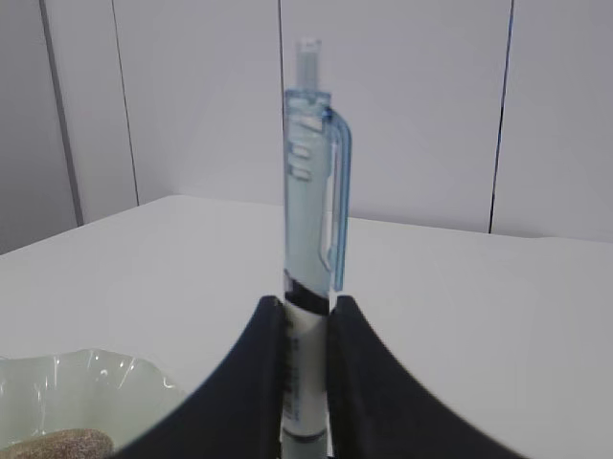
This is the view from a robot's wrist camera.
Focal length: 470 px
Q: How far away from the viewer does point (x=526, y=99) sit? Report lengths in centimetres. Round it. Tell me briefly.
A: Seen from the camera, point (x=526, y=99) lies at a depth of 77 cm.
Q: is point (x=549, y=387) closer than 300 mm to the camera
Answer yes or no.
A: No
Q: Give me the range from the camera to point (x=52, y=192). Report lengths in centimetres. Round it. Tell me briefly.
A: From the viewpoint of this photo, point (x=52, y=192) is 125 cm away.
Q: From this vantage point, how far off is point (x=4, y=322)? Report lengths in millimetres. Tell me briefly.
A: Point (x=4, y=322) is at a depth of 554 mm.
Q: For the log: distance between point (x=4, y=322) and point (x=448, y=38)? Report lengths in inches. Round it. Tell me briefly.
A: The actual distance between point (x=4, y=322) and point (x=448, y=38) is close to 30 in.
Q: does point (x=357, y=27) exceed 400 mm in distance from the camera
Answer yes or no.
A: Yes
